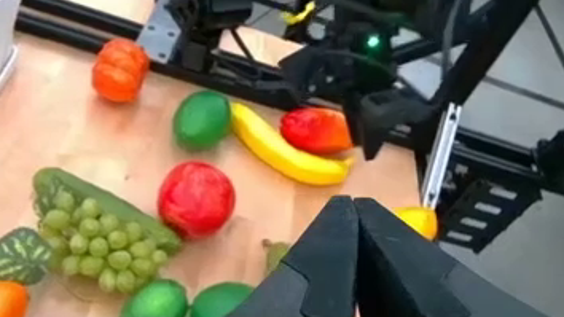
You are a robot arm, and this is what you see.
Q1. To place the vegetable @ x=120, y=66 at the horizontal centre of the image, should we move it left or right?
A1. Right

Q2. Answer down or up: on screen, which way is the vegetable @ x=120, y=66 from the red fruit @ x=195, y=193?
A2. Up

Q3. Does the red fruit @ x=195, y=193 measure over 50 mm across? (Y/N)
A3. Y

Q4. Would a finger opening of 40 mm be wide enough for the vegetable @ x=120, y=66? (Y/N)
A4. N

Q5. Which side of the image should the red fruit @ x=195, y=193 move toward to become horizontally centred?
A5. Right

